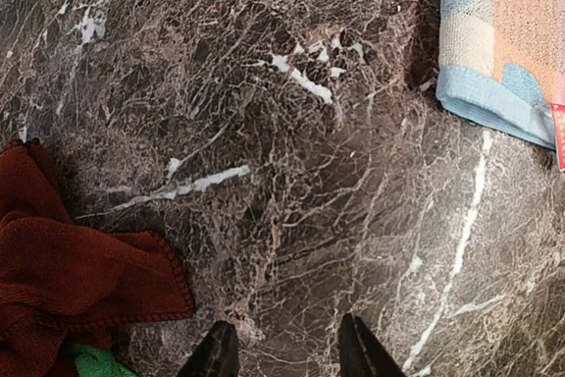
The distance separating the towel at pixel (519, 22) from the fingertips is 19 centimeters.
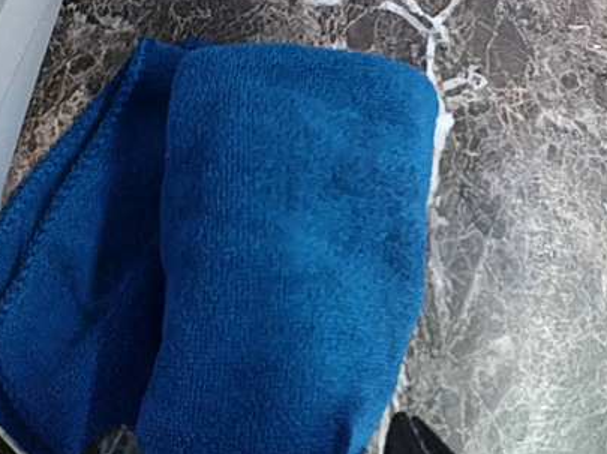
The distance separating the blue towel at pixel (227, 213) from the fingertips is 5 centimeters.
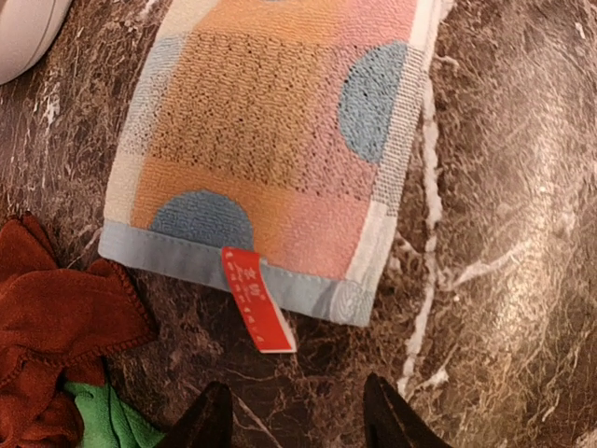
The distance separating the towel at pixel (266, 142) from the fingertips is 9 centimeters.
